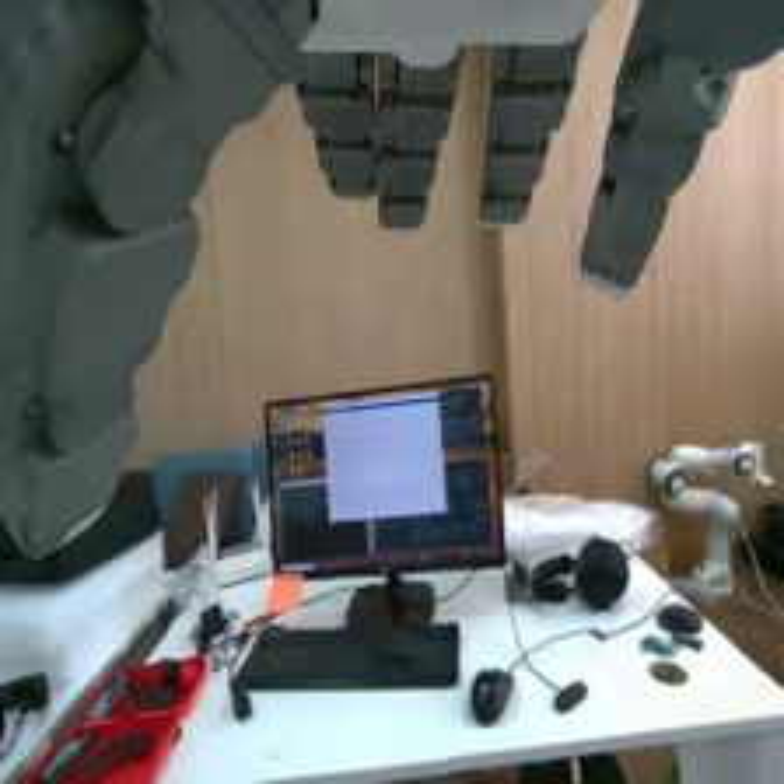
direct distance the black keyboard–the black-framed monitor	30 centimetres.
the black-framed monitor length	53 centimetres.
